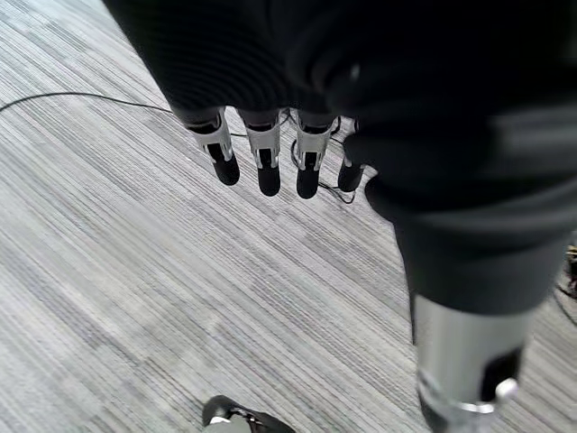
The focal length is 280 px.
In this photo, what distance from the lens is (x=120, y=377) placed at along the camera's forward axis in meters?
0.465

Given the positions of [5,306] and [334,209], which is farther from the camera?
[334,209]

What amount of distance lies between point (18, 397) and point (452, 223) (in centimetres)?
63.5

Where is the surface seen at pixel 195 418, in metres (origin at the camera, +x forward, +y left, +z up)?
(0.465, 0.162, -0.304)

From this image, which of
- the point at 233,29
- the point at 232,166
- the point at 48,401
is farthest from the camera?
the point at 48,401

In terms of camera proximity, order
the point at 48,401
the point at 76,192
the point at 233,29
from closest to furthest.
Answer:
the point at 233,29
the point at 48,401
the point at 76,192

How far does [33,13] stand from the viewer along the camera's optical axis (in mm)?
782

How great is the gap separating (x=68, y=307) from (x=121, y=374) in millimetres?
152

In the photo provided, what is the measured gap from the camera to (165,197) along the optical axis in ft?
2.027

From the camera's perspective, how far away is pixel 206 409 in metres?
0.467

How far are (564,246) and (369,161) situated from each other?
5.1cm

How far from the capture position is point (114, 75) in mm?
754

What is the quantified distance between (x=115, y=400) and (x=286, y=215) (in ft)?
1.496

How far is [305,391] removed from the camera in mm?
516

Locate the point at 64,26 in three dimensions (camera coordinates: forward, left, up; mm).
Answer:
(785, 648, 585)

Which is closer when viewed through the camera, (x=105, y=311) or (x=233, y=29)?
(x=233, y=29)

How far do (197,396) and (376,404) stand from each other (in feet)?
1.071

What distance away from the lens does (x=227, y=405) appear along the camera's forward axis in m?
0.466

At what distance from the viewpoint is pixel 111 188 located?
60.6 centimetres

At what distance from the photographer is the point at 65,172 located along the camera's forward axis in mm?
604

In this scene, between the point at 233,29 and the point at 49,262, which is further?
the point at 49,262

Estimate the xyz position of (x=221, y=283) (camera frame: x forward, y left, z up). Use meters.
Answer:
(0.561, 0.145, -0.101)

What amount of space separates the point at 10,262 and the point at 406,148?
0.693 m
